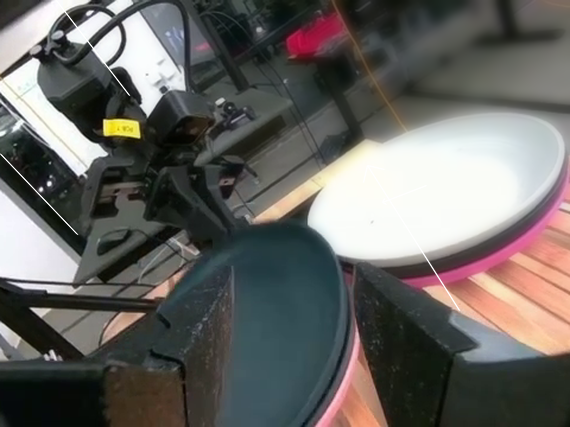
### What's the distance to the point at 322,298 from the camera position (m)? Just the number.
0.28

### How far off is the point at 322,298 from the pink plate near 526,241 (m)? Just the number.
0.13

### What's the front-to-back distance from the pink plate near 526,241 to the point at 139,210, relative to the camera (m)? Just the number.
0.97

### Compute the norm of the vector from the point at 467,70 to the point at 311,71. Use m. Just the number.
1.29

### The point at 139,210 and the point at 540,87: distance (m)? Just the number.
2.24

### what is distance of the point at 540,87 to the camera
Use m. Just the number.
2.22

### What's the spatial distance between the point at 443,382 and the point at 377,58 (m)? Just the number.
3.76

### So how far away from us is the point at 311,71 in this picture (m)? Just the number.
3.54

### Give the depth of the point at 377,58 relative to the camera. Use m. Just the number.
3.47

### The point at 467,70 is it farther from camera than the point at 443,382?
yes

